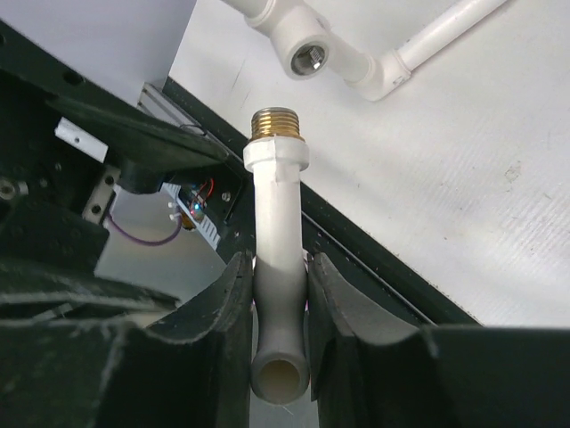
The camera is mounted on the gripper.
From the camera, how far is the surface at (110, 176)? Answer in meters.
0.215
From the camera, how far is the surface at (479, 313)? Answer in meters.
0.281
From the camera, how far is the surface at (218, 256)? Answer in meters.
0.506
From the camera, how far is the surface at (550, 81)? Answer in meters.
0.263
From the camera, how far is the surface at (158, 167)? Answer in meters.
0.212
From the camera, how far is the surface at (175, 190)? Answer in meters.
0.603
